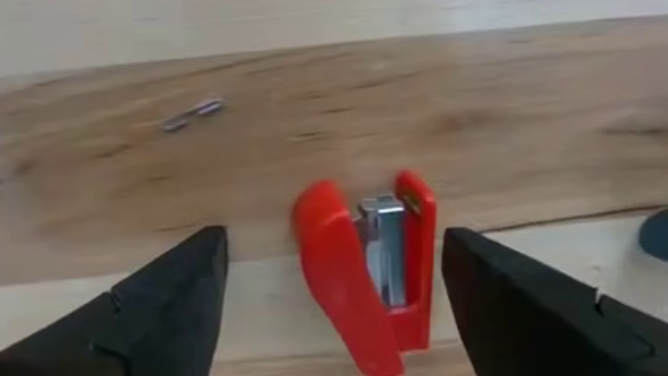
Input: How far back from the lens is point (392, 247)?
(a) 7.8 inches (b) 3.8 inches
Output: (b)
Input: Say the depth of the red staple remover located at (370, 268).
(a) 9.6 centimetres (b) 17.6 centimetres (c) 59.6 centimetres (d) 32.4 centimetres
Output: (a)
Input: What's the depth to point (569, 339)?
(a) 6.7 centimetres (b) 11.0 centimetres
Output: (a)
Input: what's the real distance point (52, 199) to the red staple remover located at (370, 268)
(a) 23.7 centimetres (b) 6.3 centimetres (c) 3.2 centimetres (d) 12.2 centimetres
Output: (b)
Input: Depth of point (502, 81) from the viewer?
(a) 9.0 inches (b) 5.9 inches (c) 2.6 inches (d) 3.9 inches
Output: (d)
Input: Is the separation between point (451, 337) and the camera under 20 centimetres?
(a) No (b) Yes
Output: (b)
